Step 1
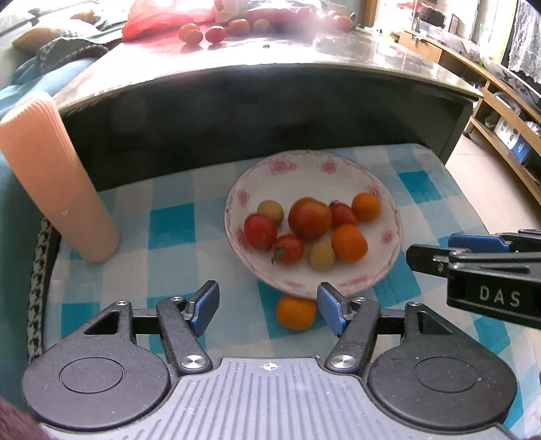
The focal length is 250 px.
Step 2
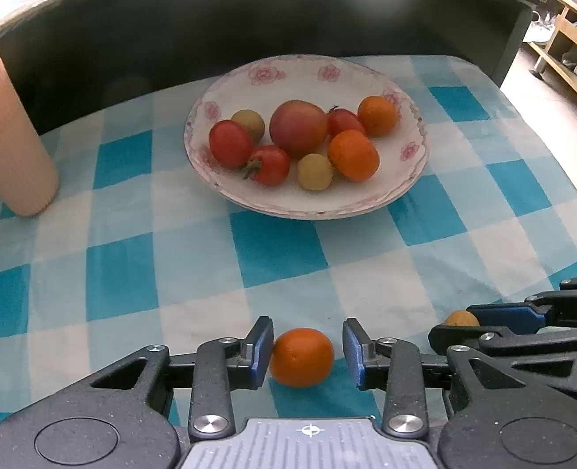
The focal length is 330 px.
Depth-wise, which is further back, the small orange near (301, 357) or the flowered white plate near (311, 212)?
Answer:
the flowered white plate
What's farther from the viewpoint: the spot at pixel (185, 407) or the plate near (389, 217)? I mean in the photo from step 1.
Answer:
the plate near (389, 217)
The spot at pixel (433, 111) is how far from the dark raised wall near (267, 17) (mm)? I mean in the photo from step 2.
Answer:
about 181 millimetres
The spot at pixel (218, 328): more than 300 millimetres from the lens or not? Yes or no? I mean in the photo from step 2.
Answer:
no
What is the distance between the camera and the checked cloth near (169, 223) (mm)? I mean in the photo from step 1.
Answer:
about 272 millimetres
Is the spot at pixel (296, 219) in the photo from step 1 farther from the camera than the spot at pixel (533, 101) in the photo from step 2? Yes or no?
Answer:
no
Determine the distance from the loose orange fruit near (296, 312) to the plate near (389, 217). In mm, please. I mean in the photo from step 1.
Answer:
about 144 millimetres
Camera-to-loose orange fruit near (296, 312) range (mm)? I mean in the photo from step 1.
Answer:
about 196 millimetres
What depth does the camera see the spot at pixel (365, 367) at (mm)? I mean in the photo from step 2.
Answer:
about 99 millimetres
